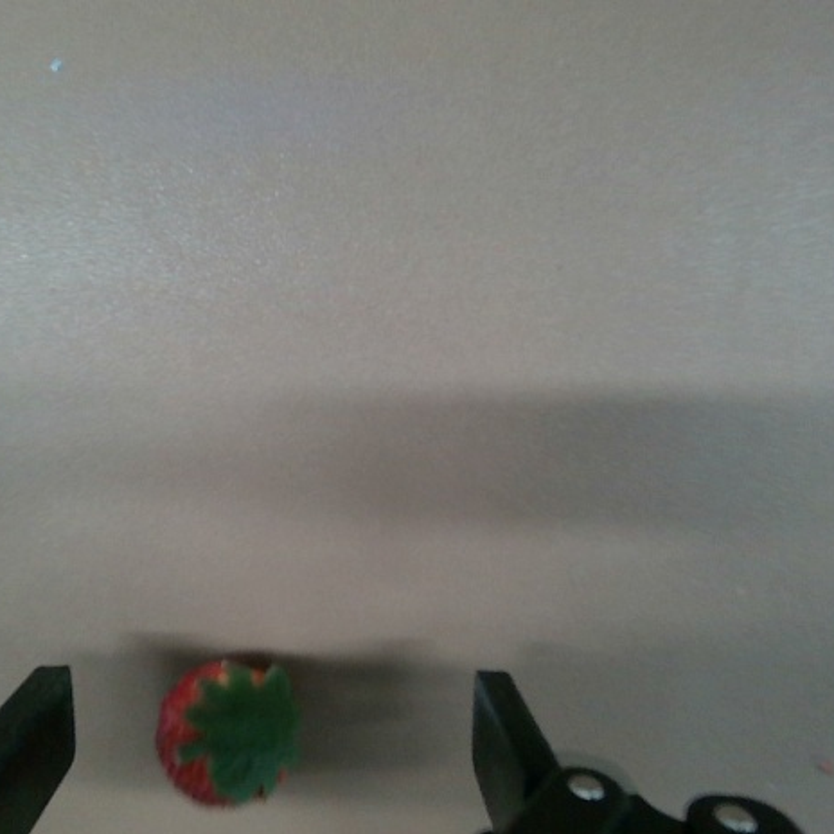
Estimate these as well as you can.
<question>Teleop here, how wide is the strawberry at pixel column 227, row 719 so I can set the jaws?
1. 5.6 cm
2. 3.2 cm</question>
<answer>2</answer>
